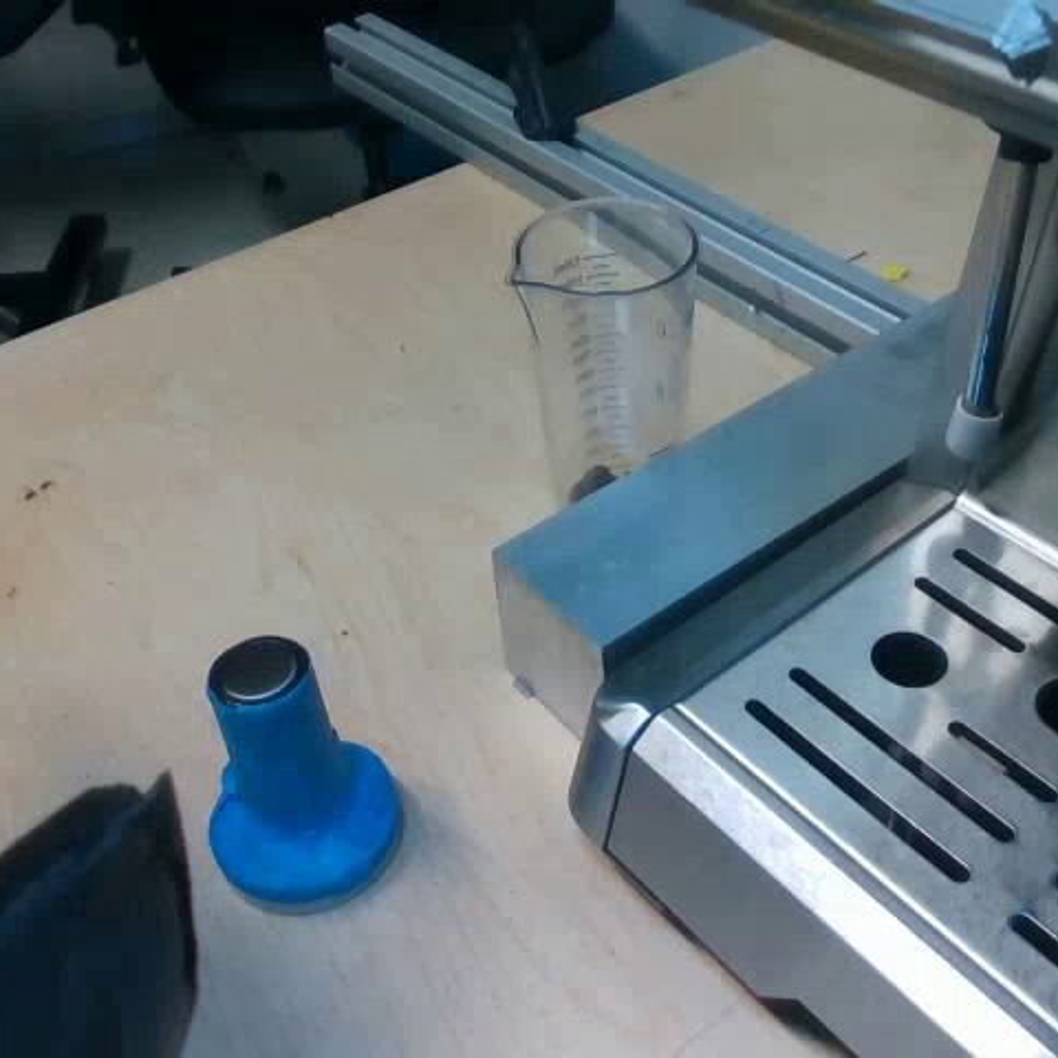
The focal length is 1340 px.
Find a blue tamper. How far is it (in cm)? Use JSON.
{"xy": [294, 776], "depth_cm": 33.9}
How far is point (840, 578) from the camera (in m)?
0.361
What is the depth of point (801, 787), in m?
0.311
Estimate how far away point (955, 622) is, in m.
0.346
